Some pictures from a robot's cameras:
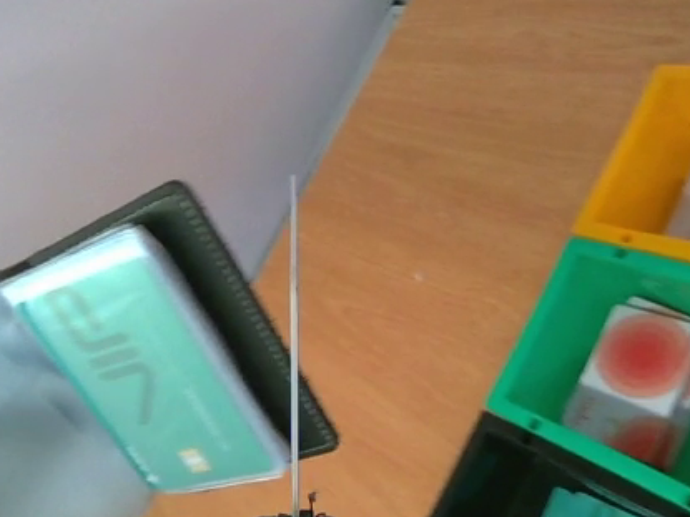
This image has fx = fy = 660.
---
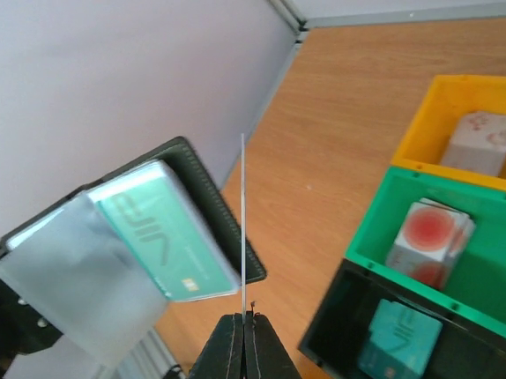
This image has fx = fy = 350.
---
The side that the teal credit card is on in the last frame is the left.
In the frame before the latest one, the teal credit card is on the left.
